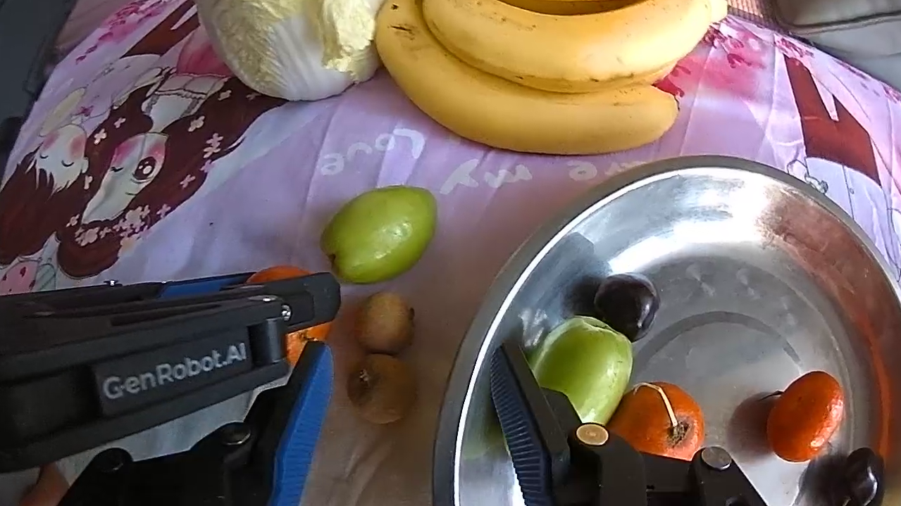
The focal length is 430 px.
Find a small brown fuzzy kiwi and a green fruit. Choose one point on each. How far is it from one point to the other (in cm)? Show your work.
Small brown fuzzy kiwi: pixel (385, 318), depth ≈ 16.1 cm
Green fruit: pixel (382, 232), depth ≈ 16.7 cm
Difference across the image ≈ 3.2 cm
Depth difference = 16.7 - 16.1 = 0.6 cm
Total distance = sqrt(difference across the image^2 + depth difference^2) = sqrt(3.2^2 + 0.6^2) = 3.3 cm
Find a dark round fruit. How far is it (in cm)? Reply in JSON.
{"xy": [624, 302], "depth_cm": 14.7}
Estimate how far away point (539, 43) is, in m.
0.170
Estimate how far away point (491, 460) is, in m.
0.130
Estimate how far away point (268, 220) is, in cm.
21.2
